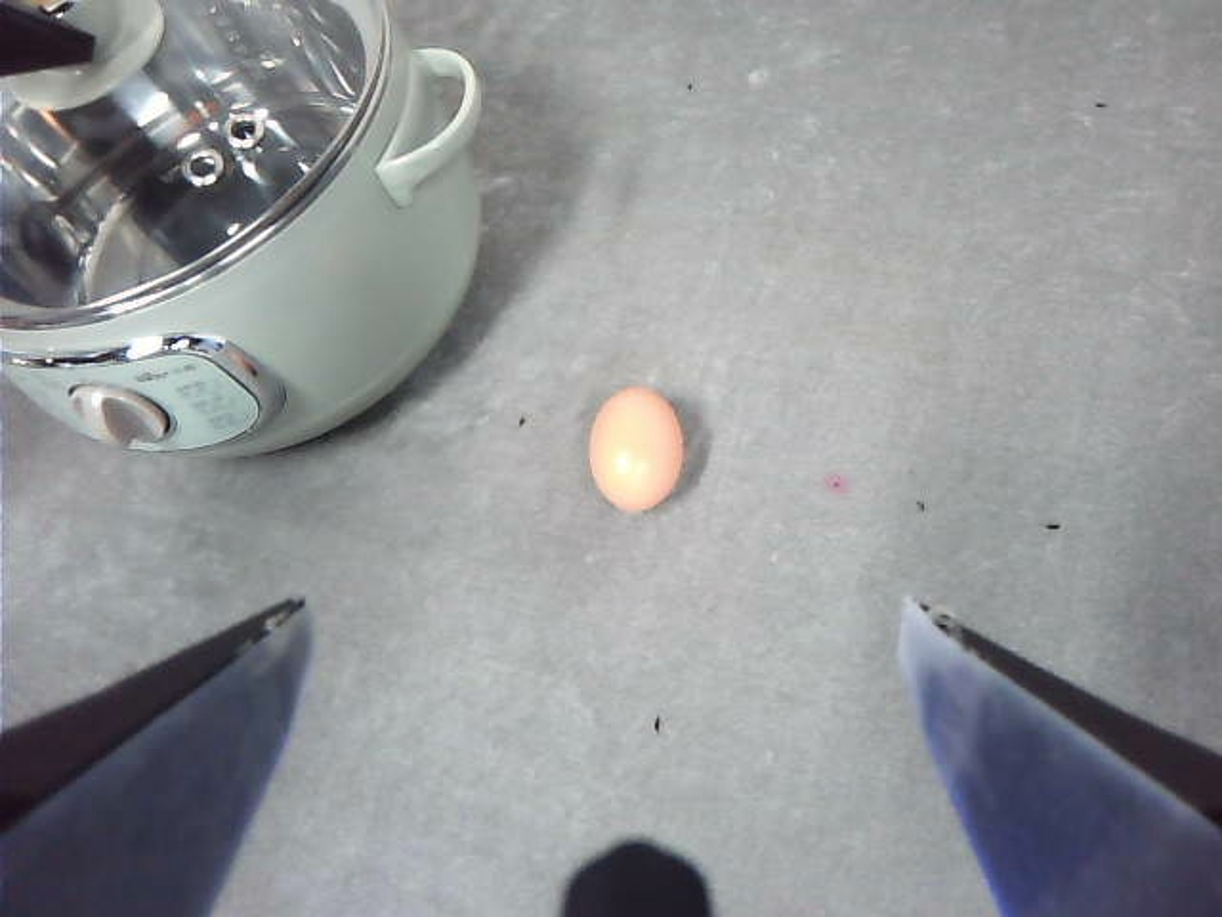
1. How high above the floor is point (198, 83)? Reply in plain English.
Its height is 4.1 inches.
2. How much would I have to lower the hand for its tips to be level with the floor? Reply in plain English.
The tips are 9.2 inches up.
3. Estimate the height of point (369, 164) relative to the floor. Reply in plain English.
Its height is 4.8 inches.
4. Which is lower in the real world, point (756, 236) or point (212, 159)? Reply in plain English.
It's point (756, 236).
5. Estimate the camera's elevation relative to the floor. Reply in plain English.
It's 14.3 inches up.
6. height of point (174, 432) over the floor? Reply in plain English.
Its height is 2.7 inches.
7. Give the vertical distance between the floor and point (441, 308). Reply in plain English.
It's 1.4 inches up.
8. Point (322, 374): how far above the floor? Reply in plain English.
It's 2.4 inches up.
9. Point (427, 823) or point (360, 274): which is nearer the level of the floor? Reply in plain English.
Point (427, 823) is lower.
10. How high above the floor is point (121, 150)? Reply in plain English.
It's 3.7 inches up.
